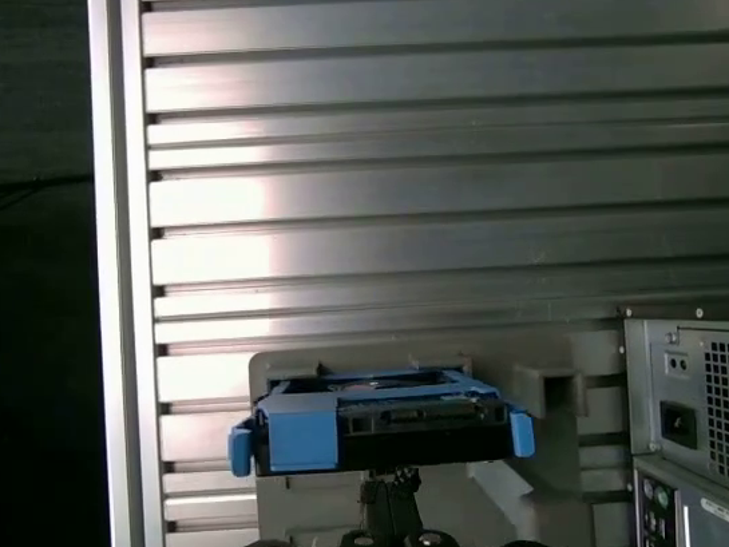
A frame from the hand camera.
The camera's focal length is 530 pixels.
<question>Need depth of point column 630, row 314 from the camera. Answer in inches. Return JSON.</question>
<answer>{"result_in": 13.8}</answer>
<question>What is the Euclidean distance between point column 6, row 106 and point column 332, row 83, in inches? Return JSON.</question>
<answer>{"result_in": 46.6}</answer>
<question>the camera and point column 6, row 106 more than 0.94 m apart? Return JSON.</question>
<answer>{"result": true}</answer>
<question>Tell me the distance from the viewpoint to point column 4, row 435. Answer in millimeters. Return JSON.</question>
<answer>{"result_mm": 1143}</answer>
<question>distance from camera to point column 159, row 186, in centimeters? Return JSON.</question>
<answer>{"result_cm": 36.2}</answer>
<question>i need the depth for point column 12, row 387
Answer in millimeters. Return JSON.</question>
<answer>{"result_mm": 1150}</answer>
